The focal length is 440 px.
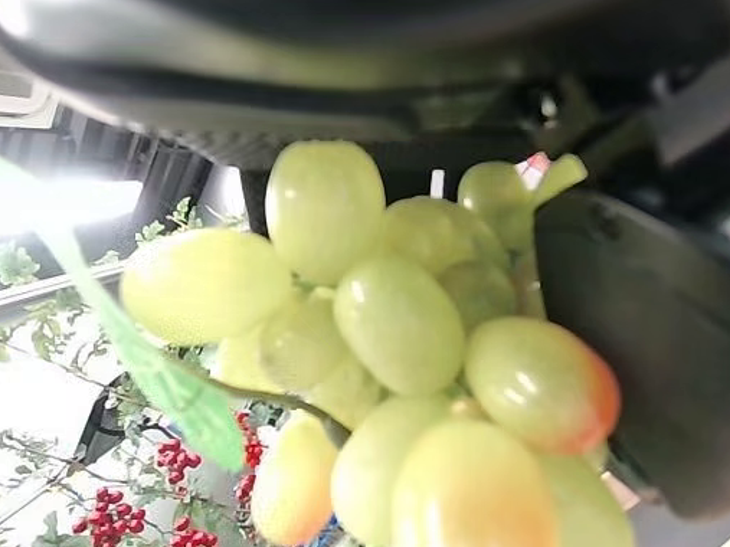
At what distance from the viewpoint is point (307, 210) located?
0.073 m

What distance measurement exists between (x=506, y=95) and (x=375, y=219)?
0.094 ft

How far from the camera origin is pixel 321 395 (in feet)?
0.269

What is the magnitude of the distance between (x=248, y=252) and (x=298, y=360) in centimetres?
2.1

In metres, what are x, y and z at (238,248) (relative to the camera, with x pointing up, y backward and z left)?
(0.004, -0.078, 0.022)

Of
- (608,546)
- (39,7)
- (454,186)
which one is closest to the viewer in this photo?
(39,7)

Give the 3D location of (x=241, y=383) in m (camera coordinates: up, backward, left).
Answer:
(-0.023, -0.088, 0.025)

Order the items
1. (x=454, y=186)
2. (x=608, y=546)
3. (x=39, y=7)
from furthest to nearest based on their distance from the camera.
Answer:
1. (x=454, y=186)
2. (x=608, y=546)
3. (x=39, y=7)

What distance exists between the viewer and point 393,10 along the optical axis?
0.047m

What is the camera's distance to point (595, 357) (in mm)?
67

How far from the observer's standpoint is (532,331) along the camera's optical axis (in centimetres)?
6.8

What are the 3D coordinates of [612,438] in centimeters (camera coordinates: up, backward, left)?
(-2.9, -7.4, -4.3)

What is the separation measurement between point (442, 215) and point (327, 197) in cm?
2.6

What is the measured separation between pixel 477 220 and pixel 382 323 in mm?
35

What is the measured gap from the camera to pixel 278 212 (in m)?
0.075

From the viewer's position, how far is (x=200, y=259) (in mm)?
75

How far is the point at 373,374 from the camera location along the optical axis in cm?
7.5

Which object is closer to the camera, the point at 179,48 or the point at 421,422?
the point at 179,48

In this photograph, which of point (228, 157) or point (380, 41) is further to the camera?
point (228, 157)

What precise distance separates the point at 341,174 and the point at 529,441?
0.051 m

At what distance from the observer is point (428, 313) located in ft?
0.232

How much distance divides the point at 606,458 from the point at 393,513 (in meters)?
0.041
